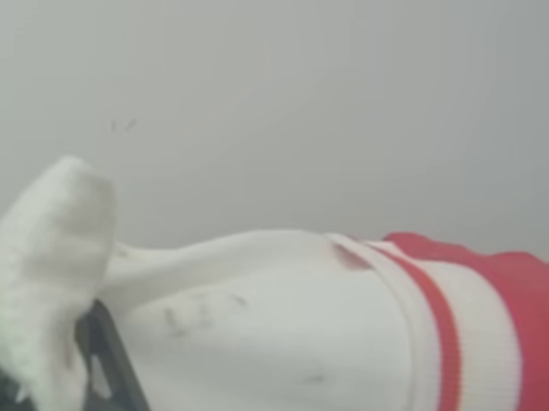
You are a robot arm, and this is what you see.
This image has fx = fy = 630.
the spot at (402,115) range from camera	0.48 meters.
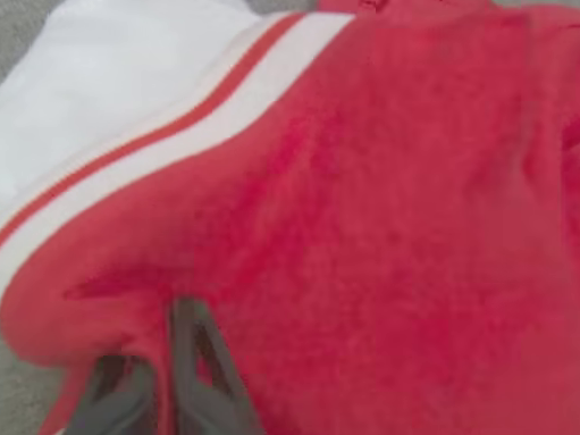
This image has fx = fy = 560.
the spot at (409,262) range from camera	0.16 meters.
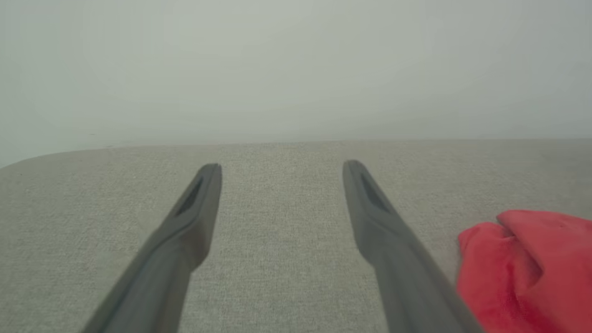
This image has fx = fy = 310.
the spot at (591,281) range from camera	0.16 meters.
